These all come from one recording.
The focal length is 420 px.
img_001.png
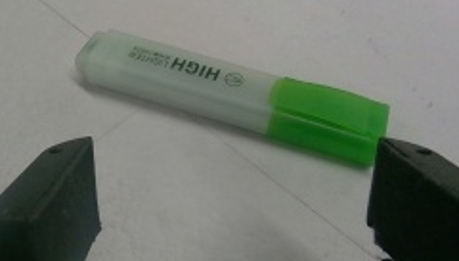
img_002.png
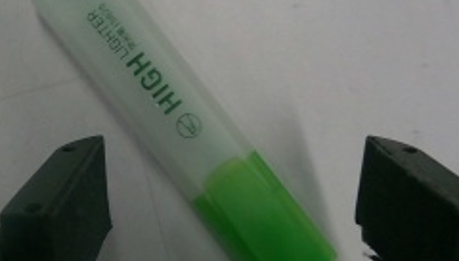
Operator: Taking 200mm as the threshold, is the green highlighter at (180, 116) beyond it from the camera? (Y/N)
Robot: N
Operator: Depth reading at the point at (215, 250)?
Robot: Approximately 128mm.
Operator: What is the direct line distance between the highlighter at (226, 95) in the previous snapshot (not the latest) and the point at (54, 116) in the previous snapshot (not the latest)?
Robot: Roughly 69mm in a straight line.
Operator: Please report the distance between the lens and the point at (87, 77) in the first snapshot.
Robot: It's about 164mm away.
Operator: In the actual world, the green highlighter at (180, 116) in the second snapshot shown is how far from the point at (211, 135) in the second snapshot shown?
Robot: I get 10mm.
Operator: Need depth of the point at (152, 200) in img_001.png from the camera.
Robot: 139mm or so.
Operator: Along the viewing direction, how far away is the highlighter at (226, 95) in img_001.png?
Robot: It's 152mm away.
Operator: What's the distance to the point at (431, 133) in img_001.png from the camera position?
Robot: The depth is 162mm.
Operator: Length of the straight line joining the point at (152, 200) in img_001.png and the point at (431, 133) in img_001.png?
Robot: Close to 107mm.
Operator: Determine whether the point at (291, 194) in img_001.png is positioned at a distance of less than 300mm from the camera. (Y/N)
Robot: Y
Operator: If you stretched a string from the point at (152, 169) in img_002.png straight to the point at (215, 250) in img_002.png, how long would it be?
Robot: Straight line: 32mm.
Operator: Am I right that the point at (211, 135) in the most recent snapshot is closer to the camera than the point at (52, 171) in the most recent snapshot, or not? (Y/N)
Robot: N
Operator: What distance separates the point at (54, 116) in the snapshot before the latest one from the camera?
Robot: Around 160mm.
